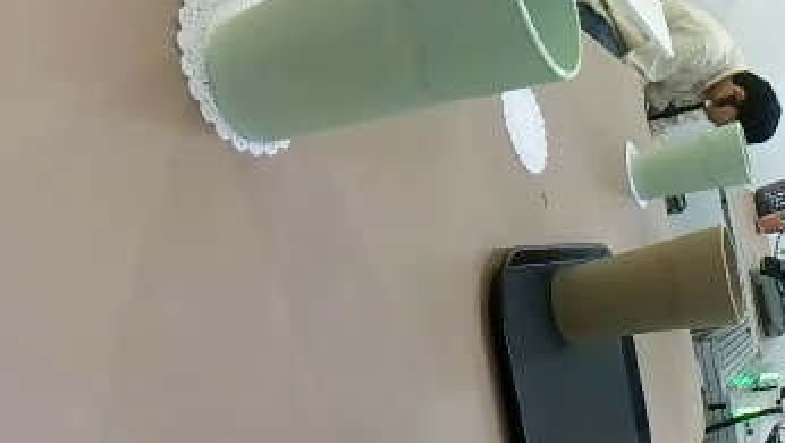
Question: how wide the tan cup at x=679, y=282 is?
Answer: Around 6.9 cm

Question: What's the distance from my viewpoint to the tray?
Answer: Around 71.1 cm

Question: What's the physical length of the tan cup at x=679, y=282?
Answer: Around 16.3 cm

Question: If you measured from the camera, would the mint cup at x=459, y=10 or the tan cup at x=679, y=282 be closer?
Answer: The mint cup

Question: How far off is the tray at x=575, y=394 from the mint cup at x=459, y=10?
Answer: Around 47.6 cm

